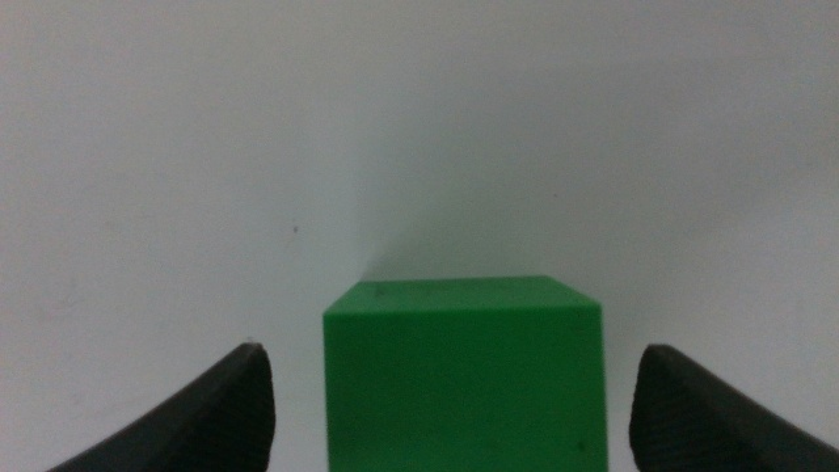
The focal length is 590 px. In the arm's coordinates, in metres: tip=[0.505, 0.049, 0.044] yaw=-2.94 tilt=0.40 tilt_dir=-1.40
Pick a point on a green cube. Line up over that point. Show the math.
Green cube: at (463, 374)
Where the gripper would land: (447, 398)
Gap right in the picture ≈ 0.002 m
Gap up in the picture ≈ 0.008 m
Picture right, in the arm's axes = (cos(yaw), sin(yaw)) = (cos(-2.94), sin(-2.94)) = (-0.980, -0.200)
Picture up, in the arm's axes = (-sin(yaw), cos(yaw)) = (0.200, -0.980)
Move = gap right · picture right + gap up · picture up = 0.002 · (-0.980, -0.200) + 0.008 · (0.200, -0.980) = (0.000, -0.008) m
New position = tip + move = (0.505, 0.049) + (0.000, -0.008) = (0.505, 0.041) m
Length of the move = √(0.000² + (-0.008)²) = 0.008 m
Already lined up (within 0.02 m)? 0.008 < 0.02, so yes
